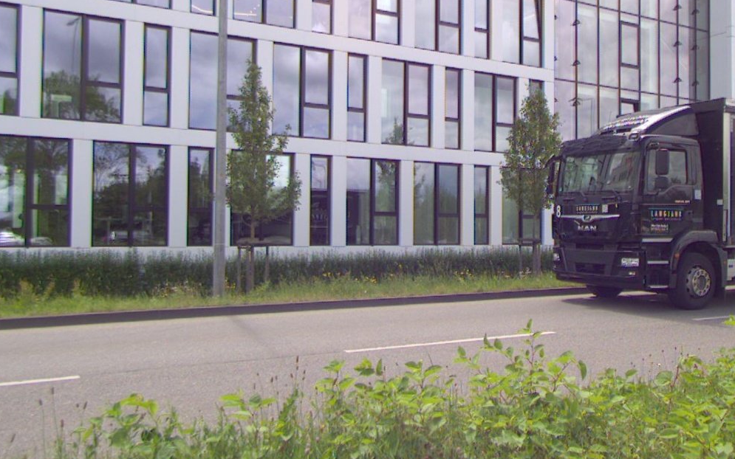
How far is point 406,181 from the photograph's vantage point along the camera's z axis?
26.4 metres

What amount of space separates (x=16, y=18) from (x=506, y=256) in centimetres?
1751

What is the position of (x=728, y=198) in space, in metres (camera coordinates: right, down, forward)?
(6.28, -0.52, 12.18)

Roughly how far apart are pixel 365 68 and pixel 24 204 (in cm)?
1157

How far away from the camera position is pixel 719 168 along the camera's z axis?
12350 millimetres

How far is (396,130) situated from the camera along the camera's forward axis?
31.6 m

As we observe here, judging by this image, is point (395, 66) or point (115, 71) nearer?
point (115, 71)

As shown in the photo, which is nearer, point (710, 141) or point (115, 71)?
point (710, 141)

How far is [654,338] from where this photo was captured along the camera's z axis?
852 centimetres

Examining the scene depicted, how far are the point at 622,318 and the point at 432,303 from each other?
298cm

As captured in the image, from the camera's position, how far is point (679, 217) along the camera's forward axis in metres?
11.8

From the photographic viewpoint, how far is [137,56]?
2221 cm

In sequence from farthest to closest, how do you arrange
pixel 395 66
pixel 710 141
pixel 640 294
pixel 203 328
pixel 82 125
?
pixel 395 66, pixel 82 125, pixel 640 294, pixel 710 141, pixel 203 328

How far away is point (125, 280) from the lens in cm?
2107

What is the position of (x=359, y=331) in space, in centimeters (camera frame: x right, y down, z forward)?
(-9, 122, 913)

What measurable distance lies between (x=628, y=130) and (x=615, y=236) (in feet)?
5.92

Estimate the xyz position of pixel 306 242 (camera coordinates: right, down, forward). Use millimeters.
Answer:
(-2022, 403, 24695)

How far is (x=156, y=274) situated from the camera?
71.7 feet

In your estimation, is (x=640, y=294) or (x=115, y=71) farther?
(x=115, y=71)

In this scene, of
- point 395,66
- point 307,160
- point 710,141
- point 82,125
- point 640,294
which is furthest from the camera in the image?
point 395,66

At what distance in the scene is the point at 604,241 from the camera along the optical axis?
12729mm

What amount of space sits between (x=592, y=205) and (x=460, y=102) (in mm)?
15592

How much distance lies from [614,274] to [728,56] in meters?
27.9
